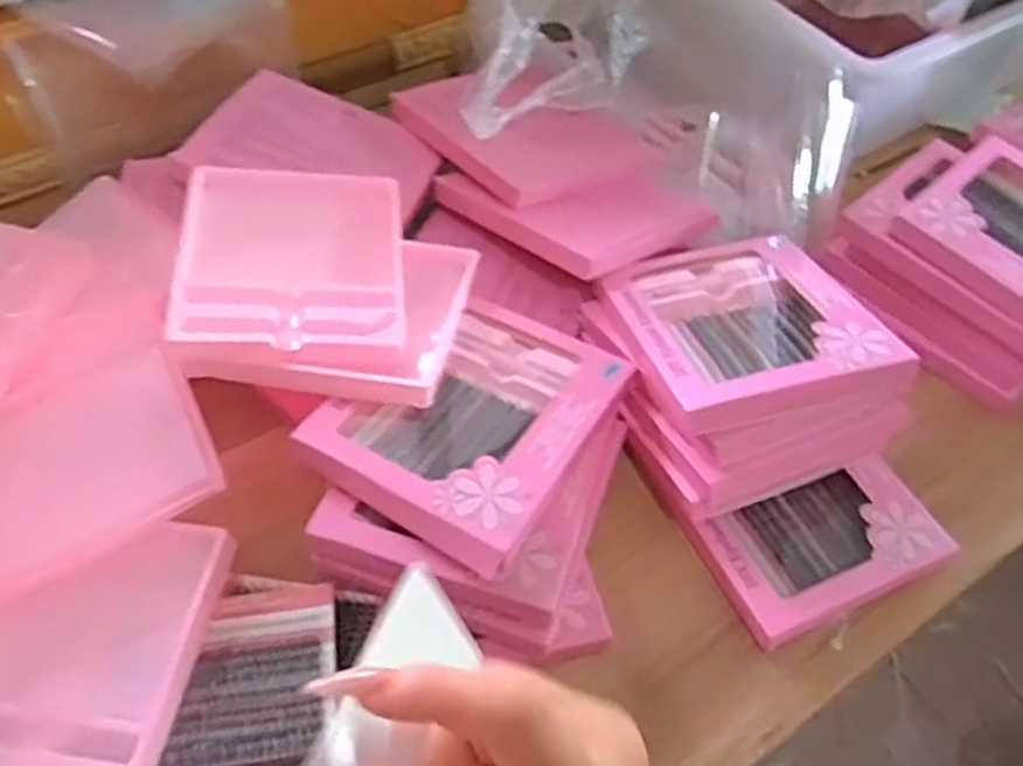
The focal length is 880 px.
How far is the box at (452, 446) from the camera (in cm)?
50.8
